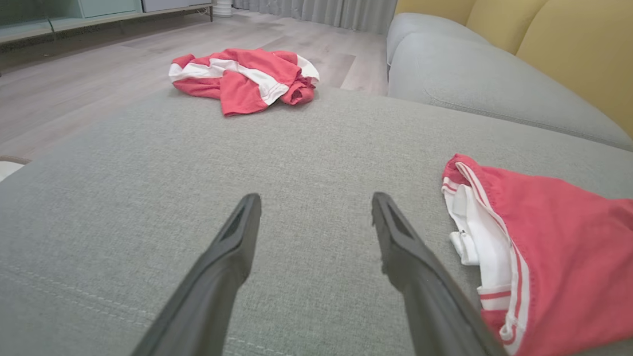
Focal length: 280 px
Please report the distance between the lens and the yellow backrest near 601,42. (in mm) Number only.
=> 866
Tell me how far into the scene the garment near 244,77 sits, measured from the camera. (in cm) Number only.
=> 40
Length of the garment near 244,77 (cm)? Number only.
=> 22
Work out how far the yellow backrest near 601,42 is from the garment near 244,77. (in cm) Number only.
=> 119
